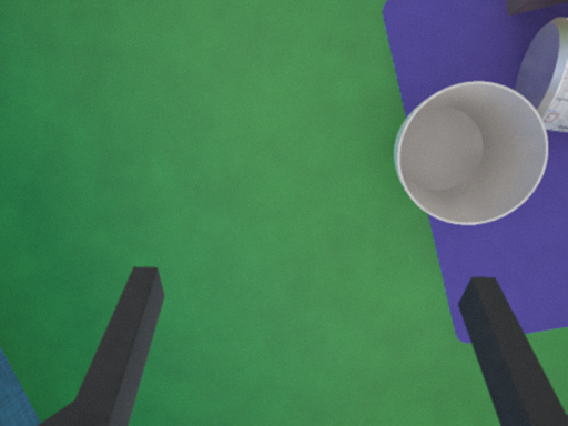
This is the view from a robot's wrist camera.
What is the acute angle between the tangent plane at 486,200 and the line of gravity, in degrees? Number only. 4
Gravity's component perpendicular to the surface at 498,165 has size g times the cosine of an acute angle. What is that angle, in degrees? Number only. 84
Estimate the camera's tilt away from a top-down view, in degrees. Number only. 14
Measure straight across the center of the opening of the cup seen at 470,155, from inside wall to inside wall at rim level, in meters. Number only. 0.08
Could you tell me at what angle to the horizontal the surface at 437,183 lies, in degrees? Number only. 2
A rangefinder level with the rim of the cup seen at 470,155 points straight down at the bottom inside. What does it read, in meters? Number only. 0.10
